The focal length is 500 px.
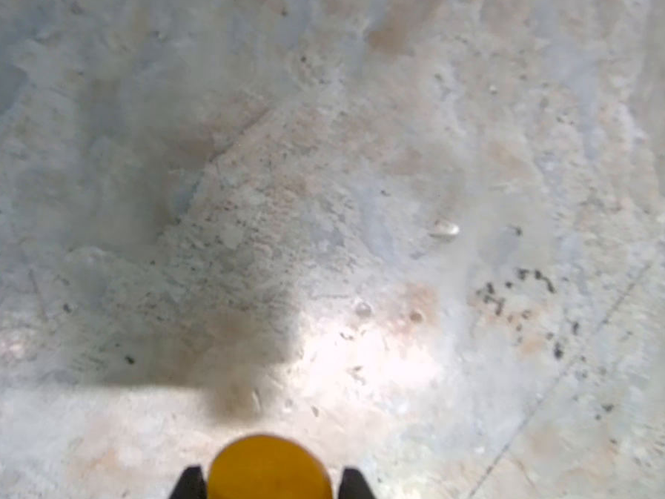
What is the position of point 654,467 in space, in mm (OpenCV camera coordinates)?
(90, 57, 163)

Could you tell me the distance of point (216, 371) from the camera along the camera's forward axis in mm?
112

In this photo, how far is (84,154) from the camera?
0.290 feet

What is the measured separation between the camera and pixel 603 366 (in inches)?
5.65

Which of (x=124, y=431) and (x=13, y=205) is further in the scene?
(x=124, y=431)

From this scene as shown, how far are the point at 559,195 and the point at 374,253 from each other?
0.147 feet

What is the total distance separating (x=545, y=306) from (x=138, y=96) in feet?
0.344

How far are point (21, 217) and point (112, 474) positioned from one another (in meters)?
0.060

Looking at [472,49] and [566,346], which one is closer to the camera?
[472,49]

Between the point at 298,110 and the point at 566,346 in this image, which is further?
the point at 566,346

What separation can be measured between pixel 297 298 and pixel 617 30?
8.6 centimetres

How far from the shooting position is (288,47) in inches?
3.64

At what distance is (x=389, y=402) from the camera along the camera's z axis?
0.422 feet

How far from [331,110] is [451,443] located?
88 mm

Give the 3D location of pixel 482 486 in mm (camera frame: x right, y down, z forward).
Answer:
(39, 59, 147)

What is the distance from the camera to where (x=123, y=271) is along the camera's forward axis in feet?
0.322

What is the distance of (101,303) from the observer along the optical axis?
99mm

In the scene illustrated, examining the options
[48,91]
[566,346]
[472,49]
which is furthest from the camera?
[566,346]

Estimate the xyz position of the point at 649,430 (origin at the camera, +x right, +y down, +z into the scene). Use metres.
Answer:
(0.086, 0.046, 0.157)

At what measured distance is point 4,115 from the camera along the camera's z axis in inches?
3.23

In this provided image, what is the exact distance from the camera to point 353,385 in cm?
12.4

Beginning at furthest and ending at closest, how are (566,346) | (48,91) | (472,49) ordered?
(566,346)
(472,49)
(48,91)

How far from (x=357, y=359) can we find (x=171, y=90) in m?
0.071
